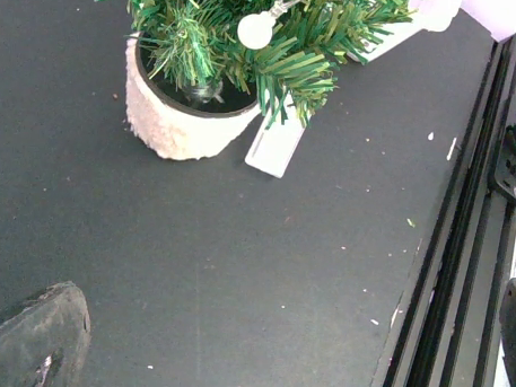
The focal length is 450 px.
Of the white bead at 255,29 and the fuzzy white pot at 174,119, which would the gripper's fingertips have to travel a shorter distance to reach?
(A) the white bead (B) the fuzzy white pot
A

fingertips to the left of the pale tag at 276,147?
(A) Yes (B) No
B

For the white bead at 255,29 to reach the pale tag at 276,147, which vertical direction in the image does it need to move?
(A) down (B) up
A

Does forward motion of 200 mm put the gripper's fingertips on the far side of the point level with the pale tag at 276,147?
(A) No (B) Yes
A

